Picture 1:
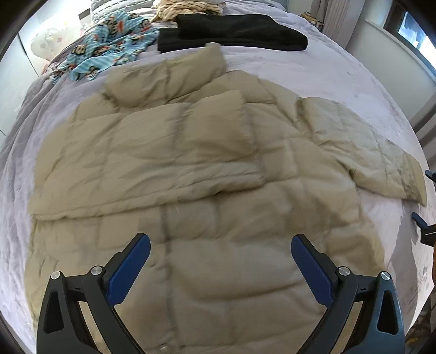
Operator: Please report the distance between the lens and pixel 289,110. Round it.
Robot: ~23 centimeters
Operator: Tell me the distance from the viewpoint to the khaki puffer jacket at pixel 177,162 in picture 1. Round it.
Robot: ~19 centimeters
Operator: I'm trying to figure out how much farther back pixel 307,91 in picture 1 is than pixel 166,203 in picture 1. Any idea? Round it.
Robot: ~12 centimeters
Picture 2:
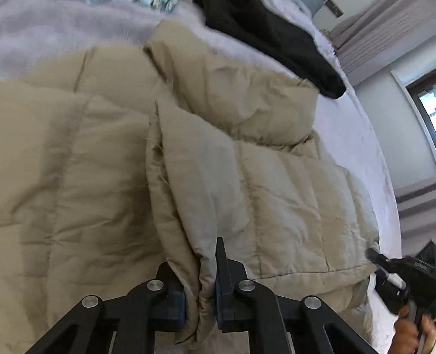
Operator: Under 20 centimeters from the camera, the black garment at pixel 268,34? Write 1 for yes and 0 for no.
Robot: 0
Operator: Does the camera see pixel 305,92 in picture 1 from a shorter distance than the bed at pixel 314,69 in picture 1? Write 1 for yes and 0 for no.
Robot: 1
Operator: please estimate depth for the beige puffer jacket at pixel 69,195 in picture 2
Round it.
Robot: ~10 centimeters
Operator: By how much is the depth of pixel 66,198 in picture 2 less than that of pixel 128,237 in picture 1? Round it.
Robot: 6 centimeters
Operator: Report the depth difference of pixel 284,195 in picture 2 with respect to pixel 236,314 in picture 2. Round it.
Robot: ~13 centimeters
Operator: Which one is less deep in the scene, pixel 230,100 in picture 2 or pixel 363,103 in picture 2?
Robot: pixel 230,100 in picture 2
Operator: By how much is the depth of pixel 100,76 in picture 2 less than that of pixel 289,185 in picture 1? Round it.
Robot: 4 centimeters
